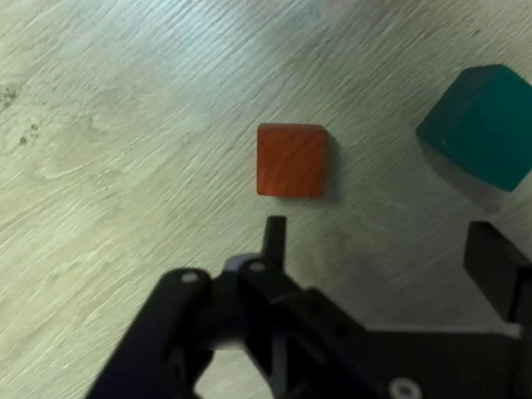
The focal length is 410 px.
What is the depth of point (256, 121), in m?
0.257
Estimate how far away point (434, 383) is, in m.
0.079
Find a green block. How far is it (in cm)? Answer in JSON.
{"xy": [499, 131], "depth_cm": 21.3}
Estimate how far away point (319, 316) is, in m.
0.091
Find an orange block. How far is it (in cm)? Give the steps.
Pixel: (292, 161)
Opposite edges: (293, 123), (293, 197)
Span in the image = 197 - 123 = 74 px
Actual span ≈ 4.2 cm
Depth = focal length × actual span / span in the image = 410 × 4.2 / 74 = 23.3 cm
